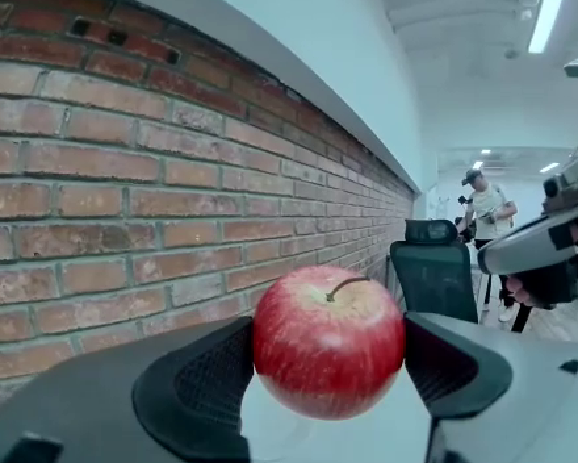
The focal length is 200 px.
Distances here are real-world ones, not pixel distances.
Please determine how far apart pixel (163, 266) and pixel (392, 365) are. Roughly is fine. roughly 39 centimetres
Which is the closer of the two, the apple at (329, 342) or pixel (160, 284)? the apple at (329, 342)
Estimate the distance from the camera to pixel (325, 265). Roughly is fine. roughly 75 centimetres
